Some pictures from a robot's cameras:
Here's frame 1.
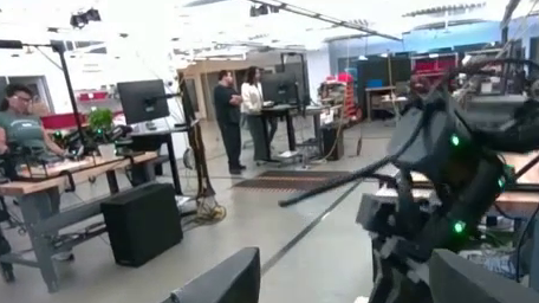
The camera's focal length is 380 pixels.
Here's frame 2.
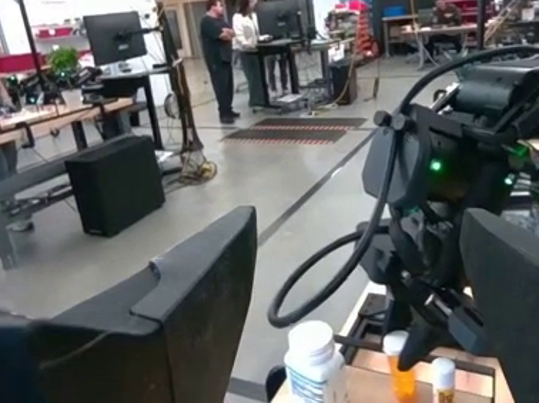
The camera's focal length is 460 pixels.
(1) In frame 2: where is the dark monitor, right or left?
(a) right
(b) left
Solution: b
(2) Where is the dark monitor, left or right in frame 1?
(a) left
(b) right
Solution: a
